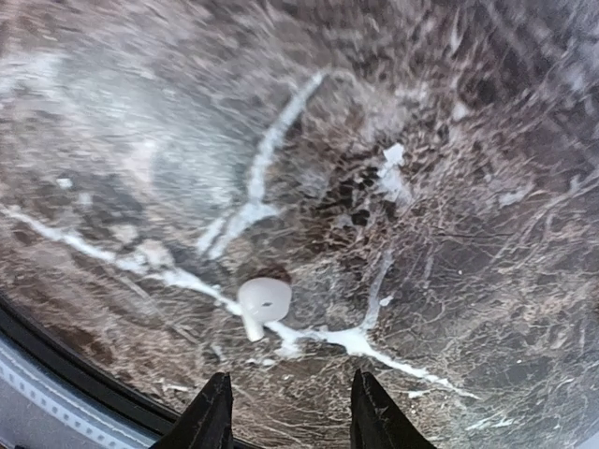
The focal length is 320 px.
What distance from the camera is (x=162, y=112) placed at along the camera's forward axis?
0.087m

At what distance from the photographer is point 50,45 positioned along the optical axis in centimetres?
7.6

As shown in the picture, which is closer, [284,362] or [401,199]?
[401,199]

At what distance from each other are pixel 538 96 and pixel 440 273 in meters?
0.072

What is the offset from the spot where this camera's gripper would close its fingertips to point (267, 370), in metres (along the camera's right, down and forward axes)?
(-0.011, 0.013, 0.041)

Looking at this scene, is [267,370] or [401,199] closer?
[401,199]

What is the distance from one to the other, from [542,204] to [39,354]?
275 mm

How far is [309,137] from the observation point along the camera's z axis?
0.090 m

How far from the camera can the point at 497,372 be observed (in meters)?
0.135

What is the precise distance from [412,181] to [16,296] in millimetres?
198

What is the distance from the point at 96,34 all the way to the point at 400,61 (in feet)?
0.304

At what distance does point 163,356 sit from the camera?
0.135m

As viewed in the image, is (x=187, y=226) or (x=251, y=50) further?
(x=187, y=226)

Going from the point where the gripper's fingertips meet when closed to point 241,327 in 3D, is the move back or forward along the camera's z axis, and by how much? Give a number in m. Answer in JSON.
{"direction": "forward", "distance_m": 0.029}

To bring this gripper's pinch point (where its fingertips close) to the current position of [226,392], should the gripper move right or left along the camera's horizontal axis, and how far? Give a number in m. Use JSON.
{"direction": "left", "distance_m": 0.020}

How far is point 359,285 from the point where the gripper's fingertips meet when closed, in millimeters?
43

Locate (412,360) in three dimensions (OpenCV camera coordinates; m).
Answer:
(0.055, 0.061, 0.129)

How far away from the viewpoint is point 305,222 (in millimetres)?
101

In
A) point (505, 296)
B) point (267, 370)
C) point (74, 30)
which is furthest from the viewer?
point (267, 370)

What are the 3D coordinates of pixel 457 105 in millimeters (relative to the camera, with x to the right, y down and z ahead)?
(49, -36, 82)

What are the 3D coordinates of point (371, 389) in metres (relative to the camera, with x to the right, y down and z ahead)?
(0.022, 0.045, 0.079)

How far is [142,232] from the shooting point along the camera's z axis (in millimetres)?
106

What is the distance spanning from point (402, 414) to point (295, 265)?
6.0cm

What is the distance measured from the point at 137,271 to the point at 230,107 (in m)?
0.072

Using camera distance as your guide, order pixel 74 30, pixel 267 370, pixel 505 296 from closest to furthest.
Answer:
pixel 74 30 → pixel 505 296 → pixel 267 370

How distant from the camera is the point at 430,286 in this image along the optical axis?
0.362ft

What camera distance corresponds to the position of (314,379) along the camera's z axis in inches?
5.35
